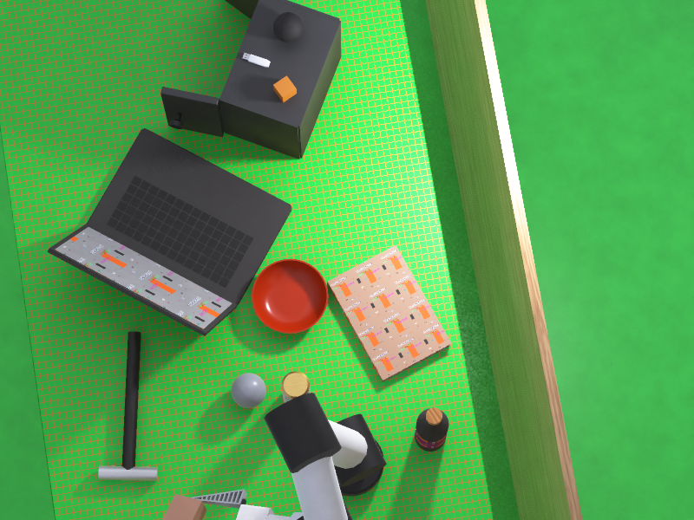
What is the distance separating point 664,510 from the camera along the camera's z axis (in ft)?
18.624

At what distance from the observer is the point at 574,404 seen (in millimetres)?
5731

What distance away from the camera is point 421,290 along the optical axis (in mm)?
4946

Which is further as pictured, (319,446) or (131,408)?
(131,408)

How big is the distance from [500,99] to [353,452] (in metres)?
0.734

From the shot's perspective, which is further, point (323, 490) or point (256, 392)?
point (256, 392)

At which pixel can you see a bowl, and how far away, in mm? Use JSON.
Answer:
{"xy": [290, 295], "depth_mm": 4960}

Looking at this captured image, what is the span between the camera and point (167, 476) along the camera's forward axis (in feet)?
16.027

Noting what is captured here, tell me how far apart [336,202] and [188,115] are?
33.5cm

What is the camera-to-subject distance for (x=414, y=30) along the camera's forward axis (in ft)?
19.455

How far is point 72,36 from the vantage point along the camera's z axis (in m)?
5.084

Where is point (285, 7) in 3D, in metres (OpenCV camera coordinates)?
(-0.115, -0.477, 4.863)

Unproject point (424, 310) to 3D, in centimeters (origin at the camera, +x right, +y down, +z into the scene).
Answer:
(14.9, 9.7, 493.7)

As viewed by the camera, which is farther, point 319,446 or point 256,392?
point 256,392

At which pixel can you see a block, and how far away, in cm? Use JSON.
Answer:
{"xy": [284, 88], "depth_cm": 479.4}

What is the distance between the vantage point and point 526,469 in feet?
17.480

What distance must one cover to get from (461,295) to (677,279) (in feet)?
1.601

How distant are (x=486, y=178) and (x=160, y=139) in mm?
663

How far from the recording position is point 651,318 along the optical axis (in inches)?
227.36
